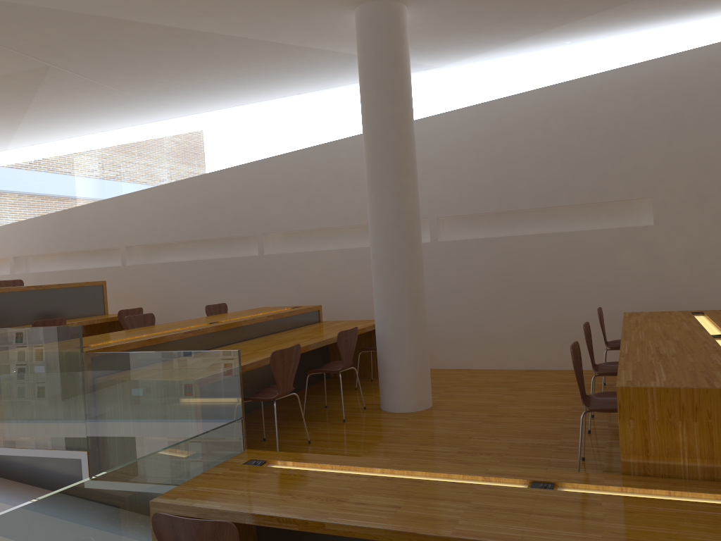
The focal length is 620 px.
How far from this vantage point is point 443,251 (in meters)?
6.73

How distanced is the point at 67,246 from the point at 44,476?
5417 mm

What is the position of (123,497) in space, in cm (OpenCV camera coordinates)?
(-102, 98, 270)

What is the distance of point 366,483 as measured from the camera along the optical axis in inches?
109

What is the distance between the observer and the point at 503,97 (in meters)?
6.41

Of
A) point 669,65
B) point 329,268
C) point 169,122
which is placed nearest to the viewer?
point 669,65

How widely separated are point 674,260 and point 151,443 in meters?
4.84

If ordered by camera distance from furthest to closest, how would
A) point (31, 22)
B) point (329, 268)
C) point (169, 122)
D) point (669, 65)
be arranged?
point (169, 122)
point (329, 268)
point (669, 65)
point (31, 22)

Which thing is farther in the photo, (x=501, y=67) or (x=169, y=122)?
(x=169, y=122)

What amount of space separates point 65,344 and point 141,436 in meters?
0.75

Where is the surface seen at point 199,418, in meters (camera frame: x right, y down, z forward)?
(-0.91, 0.84, 3.52)

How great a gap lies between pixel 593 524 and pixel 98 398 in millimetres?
2859

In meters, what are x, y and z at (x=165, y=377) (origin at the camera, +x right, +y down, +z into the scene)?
(-1.12, 0.61, 3.59)

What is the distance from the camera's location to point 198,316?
806 centimetres

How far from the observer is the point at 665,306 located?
19.3 ft

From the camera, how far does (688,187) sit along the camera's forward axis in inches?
227

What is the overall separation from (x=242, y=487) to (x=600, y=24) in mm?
5073

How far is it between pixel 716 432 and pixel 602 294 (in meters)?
3.71

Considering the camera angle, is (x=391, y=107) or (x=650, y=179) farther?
(x=650, y=179)

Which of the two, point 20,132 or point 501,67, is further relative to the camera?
point 20,132

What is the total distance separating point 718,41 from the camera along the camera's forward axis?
5742 millimetres

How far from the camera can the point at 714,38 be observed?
5.76m

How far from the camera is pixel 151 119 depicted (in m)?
8.10
